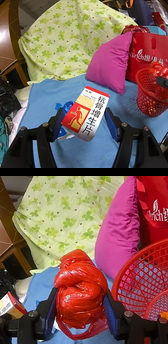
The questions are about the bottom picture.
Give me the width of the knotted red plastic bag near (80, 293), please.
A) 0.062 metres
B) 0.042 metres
B
